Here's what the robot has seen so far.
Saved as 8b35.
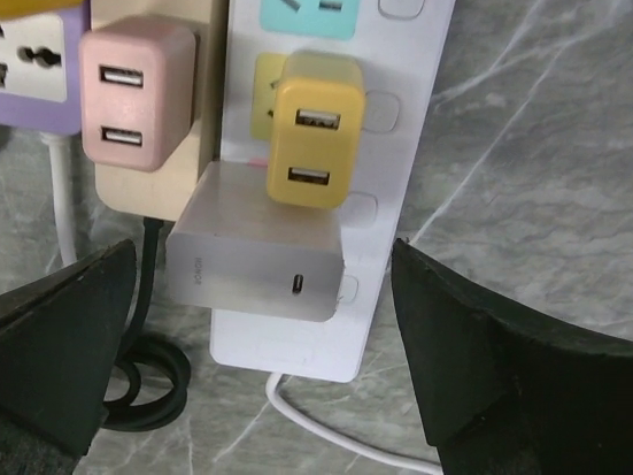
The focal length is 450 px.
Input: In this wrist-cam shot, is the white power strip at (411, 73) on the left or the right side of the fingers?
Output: right
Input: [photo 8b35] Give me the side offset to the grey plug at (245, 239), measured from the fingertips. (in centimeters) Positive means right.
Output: -0.4
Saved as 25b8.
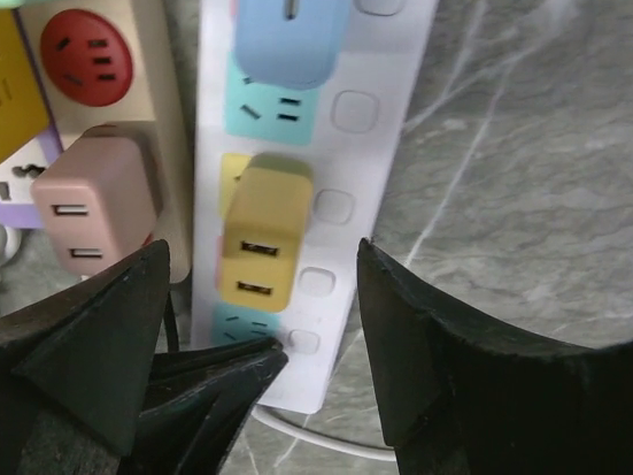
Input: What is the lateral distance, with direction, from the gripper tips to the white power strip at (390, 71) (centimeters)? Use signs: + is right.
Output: 4.4
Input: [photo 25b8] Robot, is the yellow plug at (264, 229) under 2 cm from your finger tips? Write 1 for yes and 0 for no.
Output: 1
